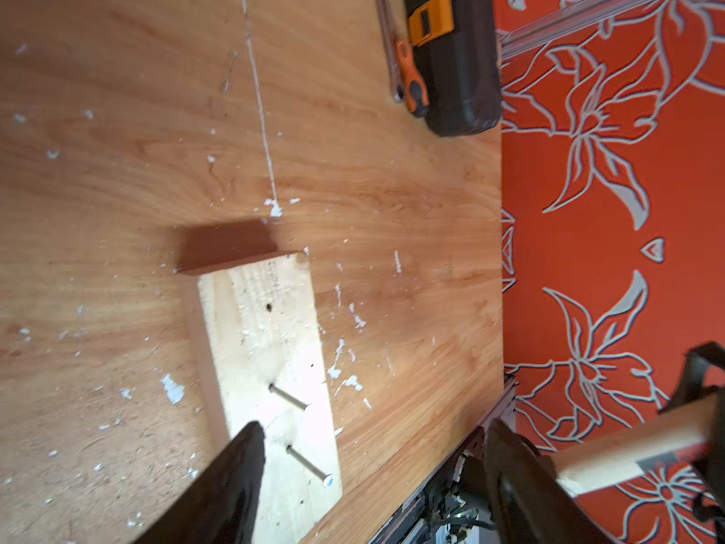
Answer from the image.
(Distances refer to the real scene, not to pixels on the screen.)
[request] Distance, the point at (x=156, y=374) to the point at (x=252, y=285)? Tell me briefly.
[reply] About 3 in.
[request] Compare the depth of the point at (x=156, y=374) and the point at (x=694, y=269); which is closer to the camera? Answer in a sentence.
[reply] The point at (x=156, y=374) sits closer.
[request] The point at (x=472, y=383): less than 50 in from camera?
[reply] Yes.
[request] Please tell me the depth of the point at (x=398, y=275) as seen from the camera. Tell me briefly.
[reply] About 15 in from the camera.
